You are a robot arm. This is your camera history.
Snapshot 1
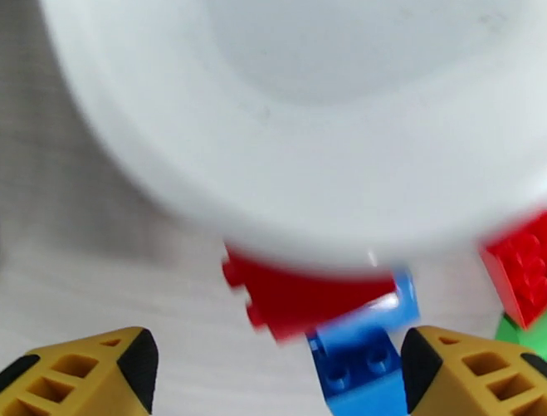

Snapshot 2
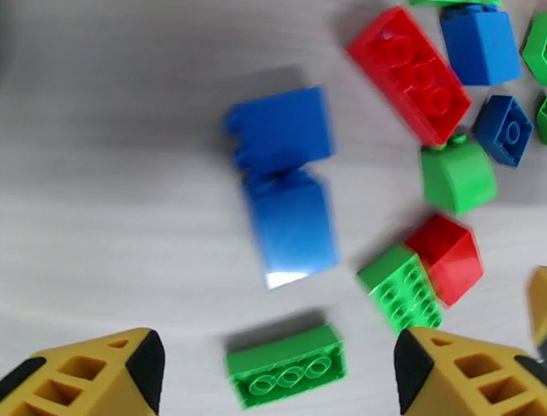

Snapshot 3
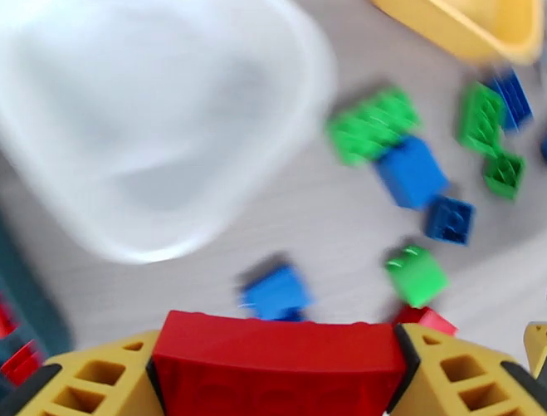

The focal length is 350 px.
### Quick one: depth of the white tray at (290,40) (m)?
The white tray at (290,40) sits about 0.181 metres away.

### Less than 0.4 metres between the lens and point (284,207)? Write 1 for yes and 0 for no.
1

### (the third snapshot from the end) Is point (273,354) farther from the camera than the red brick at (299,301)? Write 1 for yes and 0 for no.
1

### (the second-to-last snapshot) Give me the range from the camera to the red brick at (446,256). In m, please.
That's 0.165 metres.

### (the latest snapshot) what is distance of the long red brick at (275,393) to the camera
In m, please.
It's about 0.074 metres away.

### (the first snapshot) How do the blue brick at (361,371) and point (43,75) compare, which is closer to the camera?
Point (43,75) is closer.

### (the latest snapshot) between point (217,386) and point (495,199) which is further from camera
Point (495,199) is more distant.

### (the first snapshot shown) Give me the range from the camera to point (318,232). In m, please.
Maybe 0.044 metres.

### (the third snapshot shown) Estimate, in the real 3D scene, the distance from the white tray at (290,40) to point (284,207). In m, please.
The distance is about 0.109 metres.

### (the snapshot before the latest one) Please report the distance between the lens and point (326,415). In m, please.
Around 0.222 metres.

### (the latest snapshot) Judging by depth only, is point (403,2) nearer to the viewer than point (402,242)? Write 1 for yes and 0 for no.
1

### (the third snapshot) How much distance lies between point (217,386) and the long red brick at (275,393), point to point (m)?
Somewhere around 0.014 metres.

